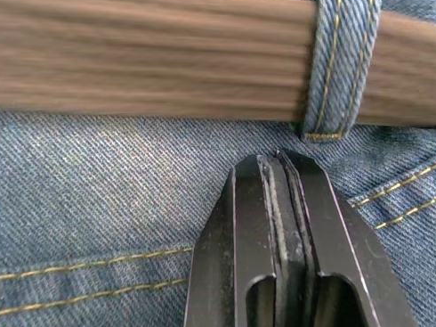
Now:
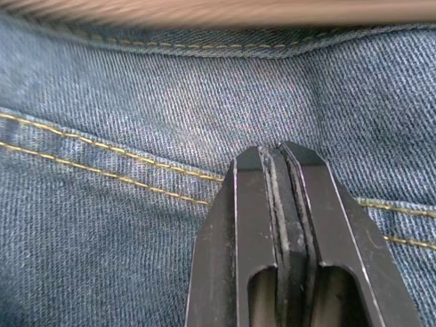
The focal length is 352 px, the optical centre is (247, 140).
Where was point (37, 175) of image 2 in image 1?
out of view
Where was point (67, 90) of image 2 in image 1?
out of view
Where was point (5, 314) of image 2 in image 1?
out of view
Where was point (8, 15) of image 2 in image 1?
out of view
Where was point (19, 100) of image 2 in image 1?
out of view
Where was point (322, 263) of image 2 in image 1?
on the gripper
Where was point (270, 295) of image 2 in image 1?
on the gripper
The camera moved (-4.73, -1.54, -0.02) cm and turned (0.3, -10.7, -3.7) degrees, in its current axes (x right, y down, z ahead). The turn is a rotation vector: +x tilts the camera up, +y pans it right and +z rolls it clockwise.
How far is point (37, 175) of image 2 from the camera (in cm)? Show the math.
In image 1: out of view, so can't triangulate
Depth by eye ≈ 9.8 cm
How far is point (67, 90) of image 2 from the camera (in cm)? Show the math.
In image 1: out of view, so can't triangulate
Depth by eye ≈ 10.6 cm
